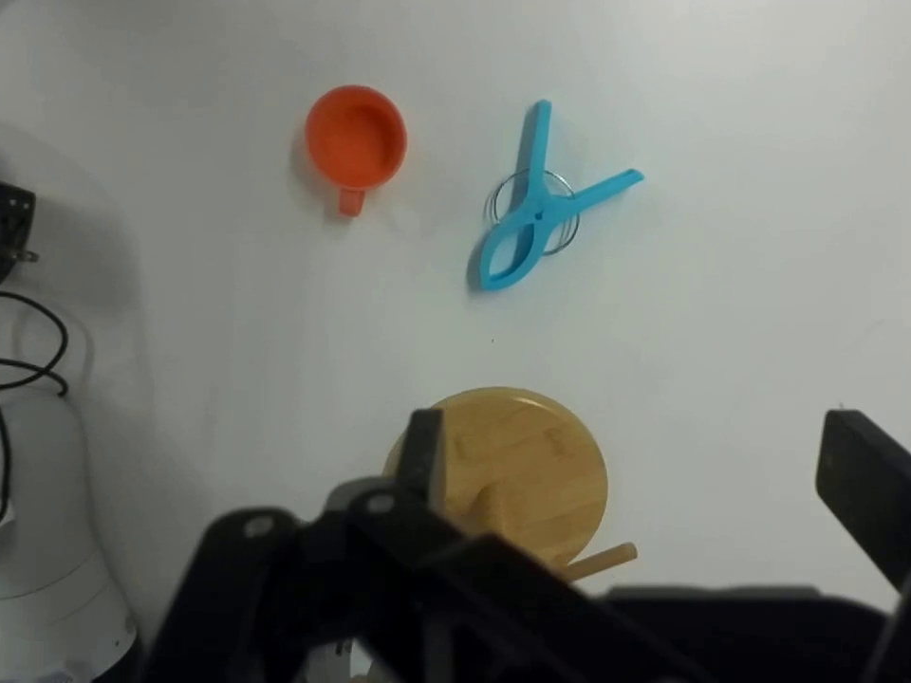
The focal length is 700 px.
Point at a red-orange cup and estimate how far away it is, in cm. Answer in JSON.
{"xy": [356, 138], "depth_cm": 42.0}
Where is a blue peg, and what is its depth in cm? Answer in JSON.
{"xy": [554, 206], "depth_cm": 44.0}
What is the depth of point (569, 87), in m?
0.431
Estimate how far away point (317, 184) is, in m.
0.448
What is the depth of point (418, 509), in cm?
11.5
